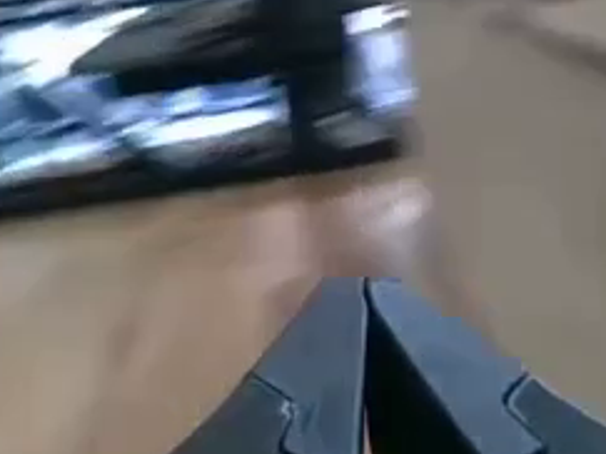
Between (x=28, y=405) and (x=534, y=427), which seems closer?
(x=534, y=427)

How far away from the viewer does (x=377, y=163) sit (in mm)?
771

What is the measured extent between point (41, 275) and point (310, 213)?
8.86 inches

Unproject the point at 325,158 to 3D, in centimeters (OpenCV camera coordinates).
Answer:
(2.1, -6.7, 77.4)

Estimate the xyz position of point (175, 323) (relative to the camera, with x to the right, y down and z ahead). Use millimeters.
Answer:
(-84, 62, 537)

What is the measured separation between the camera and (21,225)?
783 millimetres

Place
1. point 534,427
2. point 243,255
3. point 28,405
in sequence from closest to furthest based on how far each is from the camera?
1. point 534,427
2. point 28,405
3. point 243,255

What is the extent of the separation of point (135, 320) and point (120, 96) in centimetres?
72.9

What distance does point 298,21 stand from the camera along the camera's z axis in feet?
2.342

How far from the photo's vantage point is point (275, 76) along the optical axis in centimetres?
74.4

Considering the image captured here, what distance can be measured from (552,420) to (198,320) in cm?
47.8

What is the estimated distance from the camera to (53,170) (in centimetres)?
81.3

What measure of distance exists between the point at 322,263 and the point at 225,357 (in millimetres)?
131

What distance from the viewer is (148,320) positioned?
548mm

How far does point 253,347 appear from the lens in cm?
48.8

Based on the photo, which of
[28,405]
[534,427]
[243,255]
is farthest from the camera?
[243,255]

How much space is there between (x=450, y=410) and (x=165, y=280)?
548 millimetres

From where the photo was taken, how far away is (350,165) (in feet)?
2.543

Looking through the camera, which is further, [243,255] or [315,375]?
[243,255]

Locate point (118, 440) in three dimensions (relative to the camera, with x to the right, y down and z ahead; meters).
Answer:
(-0.095, 0.109, 0.424)

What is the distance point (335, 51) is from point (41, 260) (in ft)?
1.042

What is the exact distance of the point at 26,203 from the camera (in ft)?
2.617
